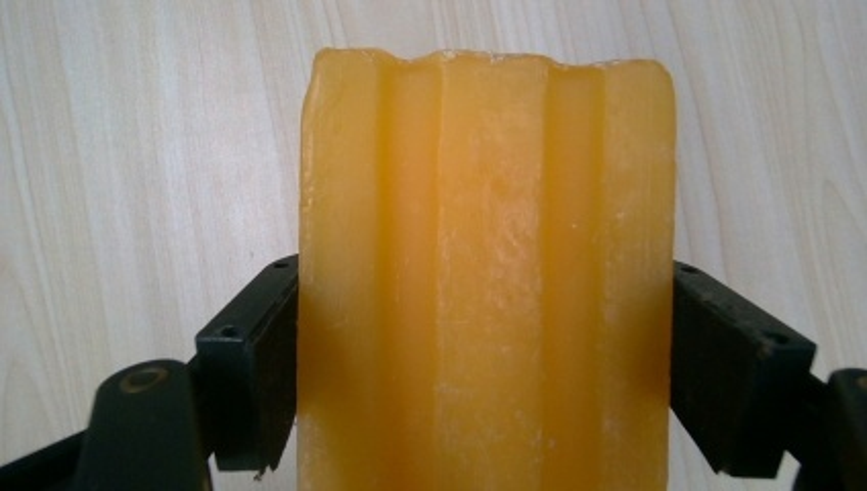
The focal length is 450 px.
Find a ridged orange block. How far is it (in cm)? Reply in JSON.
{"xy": [489, 160], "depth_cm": 7.6}
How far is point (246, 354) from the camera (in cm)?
6.4
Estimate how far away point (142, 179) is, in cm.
18.7
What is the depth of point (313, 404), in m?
0.08
